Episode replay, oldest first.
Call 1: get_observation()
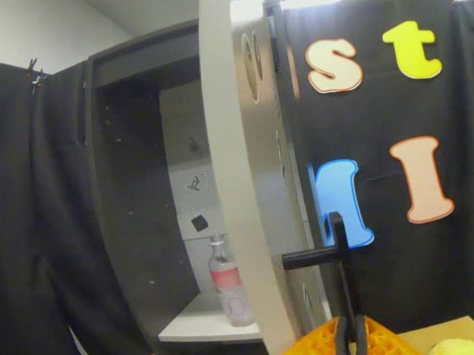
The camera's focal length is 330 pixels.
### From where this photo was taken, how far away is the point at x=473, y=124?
Estimated at 838 mm.

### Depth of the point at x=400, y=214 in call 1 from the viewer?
Maybe 885 mm.

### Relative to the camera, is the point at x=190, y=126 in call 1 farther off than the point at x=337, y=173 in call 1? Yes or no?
no

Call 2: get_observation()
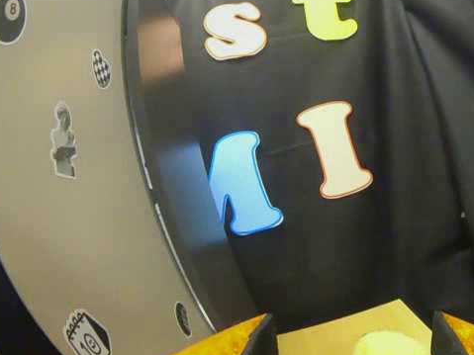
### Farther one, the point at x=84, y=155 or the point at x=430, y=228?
The more distant is the point at x=430, y=228.

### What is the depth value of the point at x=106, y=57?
Roughly 322 mm from the viewpoint.

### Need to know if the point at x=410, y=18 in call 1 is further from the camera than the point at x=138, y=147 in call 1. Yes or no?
yes

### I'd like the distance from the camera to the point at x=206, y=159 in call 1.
Approximately 761 mm.

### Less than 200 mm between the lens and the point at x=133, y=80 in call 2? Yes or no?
no

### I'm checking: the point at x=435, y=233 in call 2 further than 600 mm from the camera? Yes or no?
yes

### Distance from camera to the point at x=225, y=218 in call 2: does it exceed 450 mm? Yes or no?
yes

